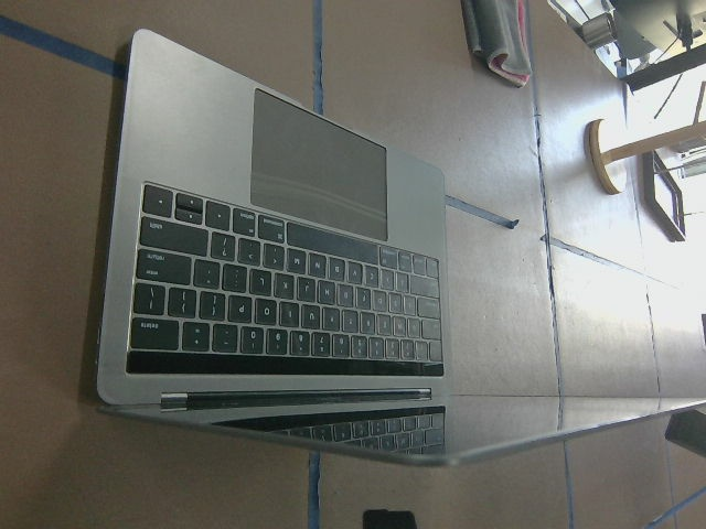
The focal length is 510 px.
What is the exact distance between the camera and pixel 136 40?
0.30m

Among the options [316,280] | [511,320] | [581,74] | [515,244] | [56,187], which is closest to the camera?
[56,187]

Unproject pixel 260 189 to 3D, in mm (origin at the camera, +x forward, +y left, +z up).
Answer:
(348, 63, 53)

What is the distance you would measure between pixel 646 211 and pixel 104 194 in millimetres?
1038

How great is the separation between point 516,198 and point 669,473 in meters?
0.60

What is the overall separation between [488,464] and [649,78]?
3.258 feet

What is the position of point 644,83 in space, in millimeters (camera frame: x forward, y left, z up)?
(1108, -631, 400)

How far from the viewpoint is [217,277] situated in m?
0.31

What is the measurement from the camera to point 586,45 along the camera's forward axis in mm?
924

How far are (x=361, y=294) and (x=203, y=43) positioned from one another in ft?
0.69

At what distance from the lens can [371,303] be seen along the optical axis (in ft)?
1.33

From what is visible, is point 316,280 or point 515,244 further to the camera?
point 515,244

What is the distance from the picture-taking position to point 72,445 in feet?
0.83

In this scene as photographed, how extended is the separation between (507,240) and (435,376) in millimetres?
222

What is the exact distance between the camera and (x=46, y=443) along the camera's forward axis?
24.4 centimetres

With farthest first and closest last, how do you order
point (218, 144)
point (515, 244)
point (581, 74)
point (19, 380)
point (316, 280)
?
point (581, 74)
point (515, 244)
point (316, 280)
point (218, 144)
point (19, 380)

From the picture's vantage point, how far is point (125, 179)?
28.2 centimetres

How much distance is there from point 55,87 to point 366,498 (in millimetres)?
334

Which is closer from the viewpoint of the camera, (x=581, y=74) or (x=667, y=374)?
(x=581, y=74)

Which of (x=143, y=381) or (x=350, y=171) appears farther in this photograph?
(x=350, y=171)

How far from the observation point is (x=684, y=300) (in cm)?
111.9

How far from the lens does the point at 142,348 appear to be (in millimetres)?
276

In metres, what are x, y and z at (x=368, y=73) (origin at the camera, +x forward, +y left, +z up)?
(0.464, -0.014, 0.176)
